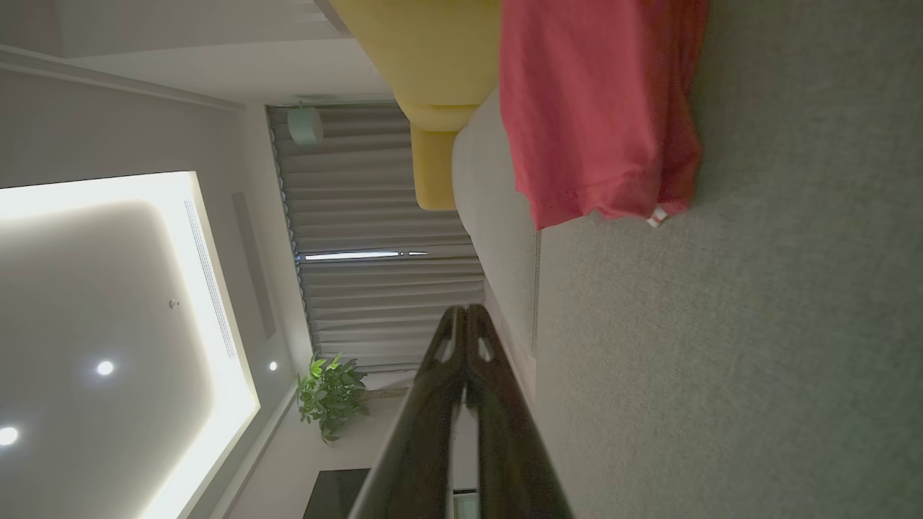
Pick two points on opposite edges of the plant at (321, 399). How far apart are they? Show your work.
Real size ≈ 55.8 cm
Edge pixels: (299, 401), (360, 397)
Apparent size = √((360 − 299)² + (401 − 397)²) = 61 px
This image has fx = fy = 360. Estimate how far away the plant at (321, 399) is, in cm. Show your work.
Distance from the camera = focal length × real size / apparent size = 360 × 55.8 / 61 = 329.3 cm
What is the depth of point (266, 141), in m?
3.29
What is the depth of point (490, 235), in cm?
82.5
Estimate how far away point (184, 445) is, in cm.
265.0
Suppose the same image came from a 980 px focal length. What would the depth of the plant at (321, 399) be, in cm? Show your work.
Distance from the camera = focal length × real size / apparent size = 980 × 55.8 / 61 = 896.5 cm
